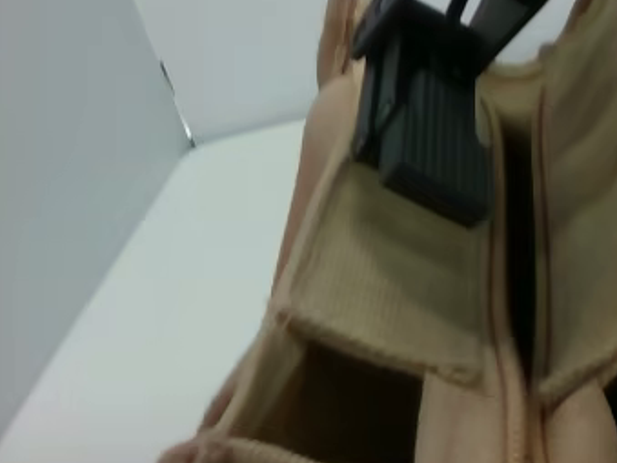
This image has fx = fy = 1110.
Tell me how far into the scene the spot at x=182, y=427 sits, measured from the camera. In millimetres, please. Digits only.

568

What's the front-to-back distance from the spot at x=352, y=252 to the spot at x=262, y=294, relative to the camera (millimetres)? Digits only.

449

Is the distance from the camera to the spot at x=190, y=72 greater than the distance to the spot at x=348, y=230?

yes

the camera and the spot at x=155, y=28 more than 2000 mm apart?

no

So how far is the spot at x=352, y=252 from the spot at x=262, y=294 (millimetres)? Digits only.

452

